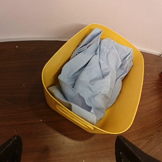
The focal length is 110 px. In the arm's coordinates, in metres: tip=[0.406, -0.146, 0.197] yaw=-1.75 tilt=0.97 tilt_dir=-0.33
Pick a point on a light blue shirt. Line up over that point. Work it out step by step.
Light blue shirt: at (95, 77)
Spot straight below the gripper: (51, 143)
Error right in the image ≈ 0.103 m
Error up in the image ≈ 0.170 m
Image right, in the arm's axes = (cos(yaw), sin(yaw)) = (cos(-1.75), sin(-1.75)) = (-0.178, -0.984)
Image up, in the arm's axes = (-sin(yaw), cos(yaw)) = (0.984, -0.178)
Move = error right · image right + error up · image up = 0.103 · (-0.178, -0.984) + 0.170 · (0.984, -0.178) = (0.149, -0.132) m
Goal = tip + move = (0.406, -0.146) + (0.149, -0.132) = (0.555, -0.278) m
Distance to move = √(0.149² + (-0.132)²) = 0.199 m
Lined up already (within 0.02 m)? 0.199 ≥ 0.02, so no
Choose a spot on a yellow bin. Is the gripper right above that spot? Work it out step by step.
Yellow bin: at (45, 72)
Spot straight below the gripper: (51, 143)
Error right in the image ≈ -0.030 m
Error up in the image ≈ 0.128 m
Image right, in the arm's axes = (cos(yaw), sin(yaw)) = (cos(-1.75), sin(-1.75)) = (-0.178, -0.984)
Image up, in the arm's axes = (-sin(yaw), cos(yaw)) = (0.984, -0.178)
Move = error right · image right + error up · image up = -0.030 · (-0.178, -0.984) + 0.128 · (0.984, -0.178) = (0.131, 0.007) m
Goal = tip + move = (0.406, -0.146) + (0.131, 0.007) = (0.537, -0.139) m
Distance to move = √(0.131² + 0.007²) = 0.131 m
Lined up (within 0.02 m)? 0.131 ≥ 0.02, so no
